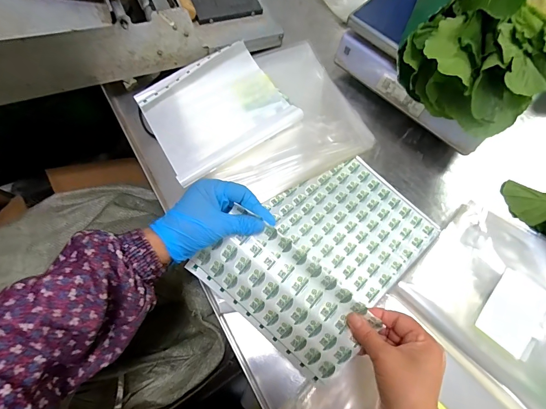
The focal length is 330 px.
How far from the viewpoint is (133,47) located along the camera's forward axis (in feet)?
1.685

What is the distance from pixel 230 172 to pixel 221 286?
175 millimetres

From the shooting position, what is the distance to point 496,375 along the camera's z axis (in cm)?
40.2

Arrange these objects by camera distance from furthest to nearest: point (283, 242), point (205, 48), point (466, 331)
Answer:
point (205, 48) → point (466, 331) → point (283, 242)

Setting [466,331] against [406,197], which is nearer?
[466,331]

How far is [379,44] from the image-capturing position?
0.515 meters

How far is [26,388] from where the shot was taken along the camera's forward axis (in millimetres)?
269

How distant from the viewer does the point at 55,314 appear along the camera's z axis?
0.276m

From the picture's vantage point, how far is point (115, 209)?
1.950 ft

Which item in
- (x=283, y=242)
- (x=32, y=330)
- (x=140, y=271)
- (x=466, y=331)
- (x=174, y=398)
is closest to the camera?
(x=32, y=330)

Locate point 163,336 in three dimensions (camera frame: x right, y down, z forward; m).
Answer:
(-0.202, 0.245, 0.609)

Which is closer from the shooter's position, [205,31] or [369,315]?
[369,315]

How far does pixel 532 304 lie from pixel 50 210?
0.826 meters

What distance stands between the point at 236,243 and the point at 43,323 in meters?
0.184

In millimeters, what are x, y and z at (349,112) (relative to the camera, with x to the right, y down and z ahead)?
(133, -158, 558)

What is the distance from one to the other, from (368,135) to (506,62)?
8.26 inches

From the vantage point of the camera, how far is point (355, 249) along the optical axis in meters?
0.465

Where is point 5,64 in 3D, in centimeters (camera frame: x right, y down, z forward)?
(-37.3, -19.5, 46.1)

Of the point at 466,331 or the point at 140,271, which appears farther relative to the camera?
the point at 466,331

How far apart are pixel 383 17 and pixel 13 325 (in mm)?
610

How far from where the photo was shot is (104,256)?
301 mm

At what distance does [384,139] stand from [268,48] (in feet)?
0.889

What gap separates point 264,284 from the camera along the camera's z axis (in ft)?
1.202
